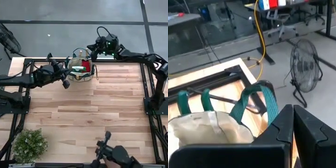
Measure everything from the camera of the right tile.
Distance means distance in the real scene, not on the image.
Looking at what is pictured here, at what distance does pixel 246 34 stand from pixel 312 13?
1845 mm

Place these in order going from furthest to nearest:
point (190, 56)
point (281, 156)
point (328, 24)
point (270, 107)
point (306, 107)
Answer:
1. point (190, 56)
2. point (328, 24)
3. point (306, 107)
4. point (270, 107)
5. point (281, 156)

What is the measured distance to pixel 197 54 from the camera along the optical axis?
133.37 inches

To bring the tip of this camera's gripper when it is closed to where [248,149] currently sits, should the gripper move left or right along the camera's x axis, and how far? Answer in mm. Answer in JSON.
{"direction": "left", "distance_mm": 32}

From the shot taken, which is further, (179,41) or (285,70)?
(179,41)

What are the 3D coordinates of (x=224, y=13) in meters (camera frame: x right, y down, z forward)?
(-0.601, -1.572, 3.537)

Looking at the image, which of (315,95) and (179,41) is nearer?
(315,95)

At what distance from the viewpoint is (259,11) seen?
6.627 ft

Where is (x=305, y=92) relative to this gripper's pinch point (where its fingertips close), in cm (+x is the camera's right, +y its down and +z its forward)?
(54.4, 7.0, 145.3)

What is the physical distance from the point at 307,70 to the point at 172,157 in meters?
1.603

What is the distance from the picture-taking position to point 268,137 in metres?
0.061

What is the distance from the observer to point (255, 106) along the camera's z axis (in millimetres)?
430

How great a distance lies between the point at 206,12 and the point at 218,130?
12.112 ft

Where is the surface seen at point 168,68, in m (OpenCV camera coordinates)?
(-1.501, -0.278, 3.080)

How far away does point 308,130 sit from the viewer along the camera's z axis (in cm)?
6.4

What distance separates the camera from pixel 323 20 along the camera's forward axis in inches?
142.81

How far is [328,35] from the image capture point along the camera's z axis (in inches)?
110.08

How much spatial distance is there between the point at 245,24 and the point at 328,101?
9.641ft

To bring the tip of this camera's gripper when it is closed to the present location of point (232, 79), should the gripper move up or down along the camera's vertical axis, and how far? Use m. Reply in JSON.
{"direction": "up", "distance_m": 0.034}

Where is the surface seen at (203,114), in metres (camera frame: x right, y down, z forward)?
(-0.066, 0.043, 0.227)

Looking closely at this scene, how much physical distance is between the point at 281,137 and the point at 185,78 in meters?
0.674

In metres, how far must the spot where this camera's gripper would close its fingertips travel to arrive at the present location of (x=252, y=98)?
0.356

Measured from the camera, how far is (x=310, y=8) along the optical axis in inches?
148.66

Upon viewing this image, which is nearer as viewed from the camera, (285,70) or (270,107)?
(270,107)

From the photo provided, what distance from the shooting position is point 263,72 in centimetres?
222.5

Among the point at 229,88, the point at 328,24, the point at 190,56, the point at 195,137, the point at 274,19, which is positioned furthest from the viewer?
the point at 190,56

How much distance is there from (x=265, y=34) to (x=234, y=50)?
87.1 cm
